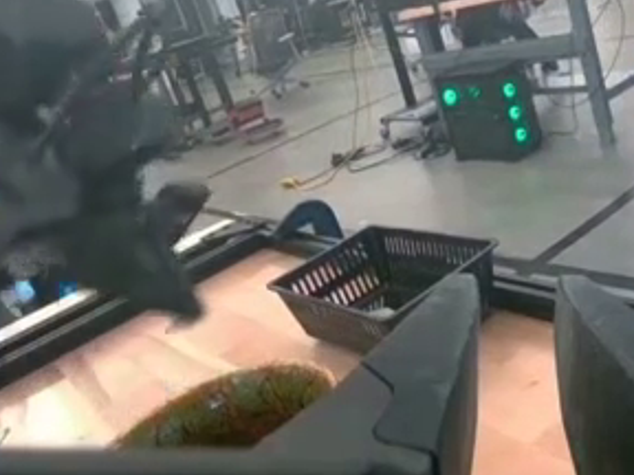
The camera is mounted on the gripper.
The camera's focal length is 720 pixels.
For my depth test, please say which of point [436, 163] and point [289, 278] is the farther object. Point [436, 163]
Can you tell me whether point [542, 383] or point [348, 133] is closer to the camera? Point [542, 383]
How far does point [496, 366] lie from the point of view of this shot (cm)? 45 centimeters
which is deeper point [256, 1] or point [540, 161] Point [256, 1]
